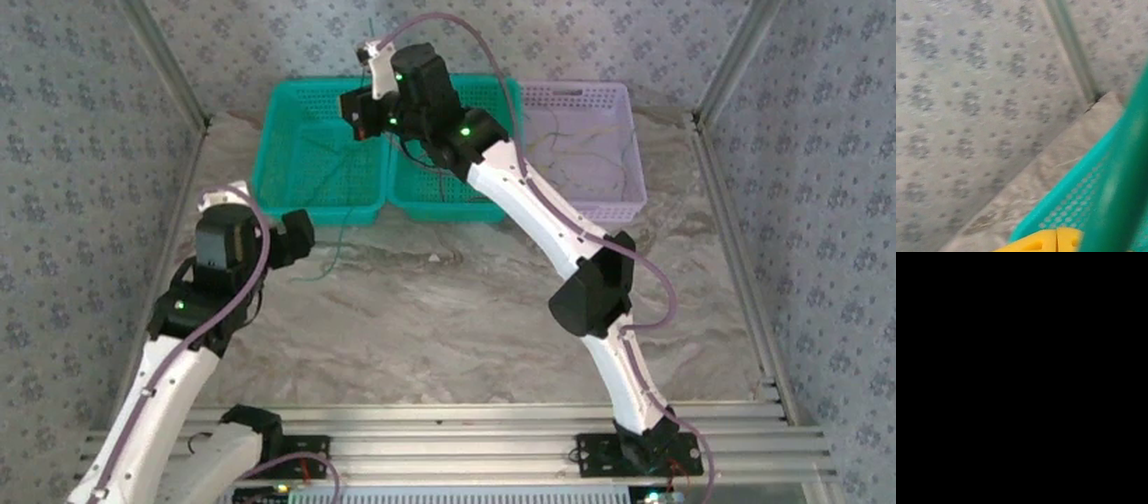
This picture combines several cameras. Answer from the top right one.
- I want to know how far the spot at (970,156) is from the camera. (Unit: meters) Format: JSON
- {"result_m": 0.609}
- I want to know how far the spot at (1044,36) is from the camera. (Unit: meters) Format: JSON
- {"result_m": 0.604}
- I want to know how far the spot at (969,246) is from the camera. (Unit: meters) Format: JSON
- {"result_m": 0.549}
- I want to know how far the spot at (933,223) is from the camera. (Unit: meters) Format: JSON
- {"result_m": 0.616}
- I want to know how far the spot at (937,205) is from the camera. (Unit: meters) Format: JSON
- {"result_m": 0.605}
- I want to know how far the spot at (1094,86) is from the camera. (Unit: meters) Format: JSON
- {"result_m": 0.689}
